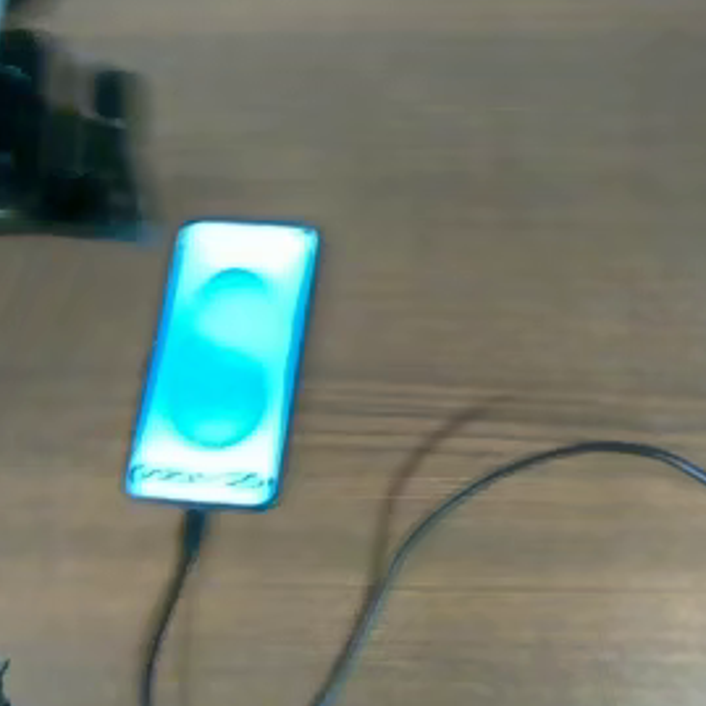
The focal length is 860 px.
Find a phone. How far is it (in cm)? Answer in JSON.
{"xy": [206, 460], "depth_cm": 42.8}
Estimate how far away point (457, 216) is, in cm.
48.4
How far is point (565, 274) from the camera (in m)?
0.470
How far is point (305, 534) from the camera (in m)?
0.421
